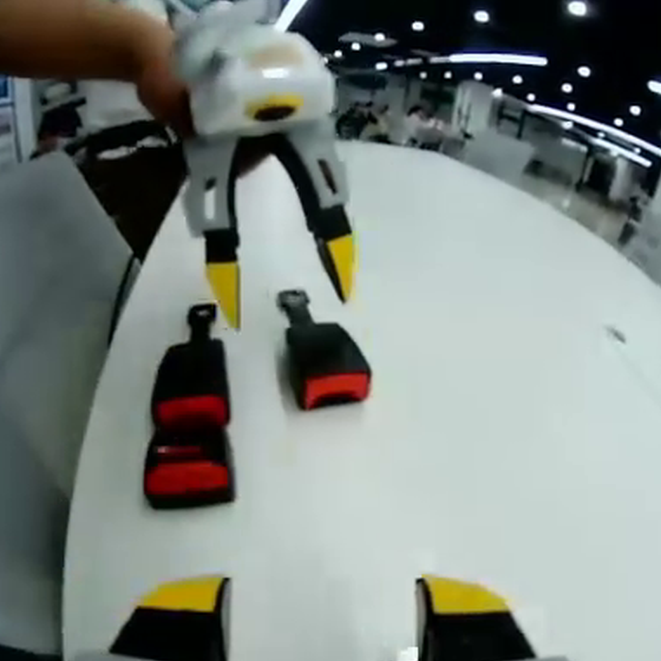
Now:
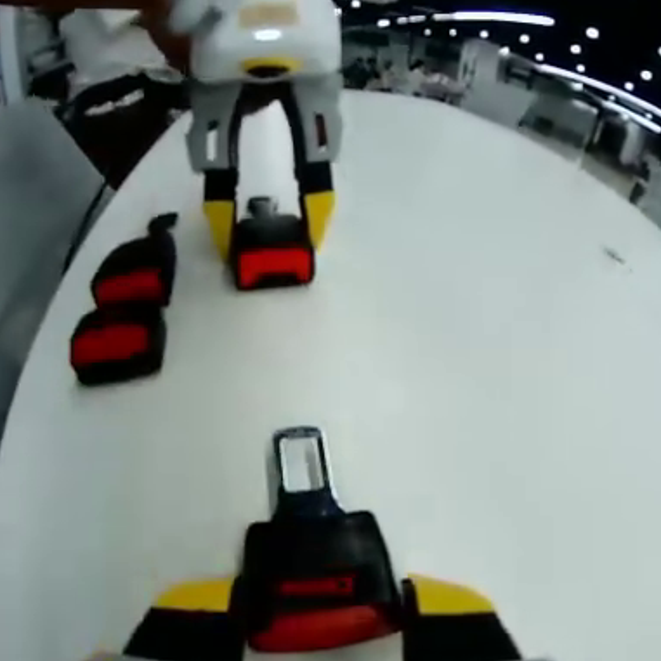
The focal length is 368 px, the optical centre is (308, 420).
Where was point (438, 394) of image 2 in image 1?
[482, 515]
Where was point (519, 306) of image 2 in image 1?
[542, 411]
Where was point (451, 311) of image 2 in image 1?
[487, 426]
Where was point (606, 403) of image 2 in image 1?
[613, 498]
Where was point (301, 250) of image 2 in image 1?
[359, 373]
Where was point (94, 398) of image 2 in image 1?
[168, 523]
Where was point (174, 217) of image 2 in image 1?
[213, 309]
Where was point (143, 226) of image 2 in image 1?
[182, 318]
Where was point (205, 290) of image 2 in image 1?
[264, 408]
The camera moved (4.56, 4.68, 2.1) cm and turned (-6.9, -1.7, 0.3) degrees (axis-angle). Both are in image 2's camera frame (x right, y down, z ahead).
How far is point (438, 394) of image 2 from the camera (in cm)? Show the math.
In image 1: (482, 515)
Lens distortion: too large to triangulate
Depth ≈ 18.6 cm
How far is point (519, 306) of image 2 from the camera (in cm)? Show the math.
In image 1: (542, 411)
Lens distortion: too large to triangulate
Depth ≈ 23.7 cm
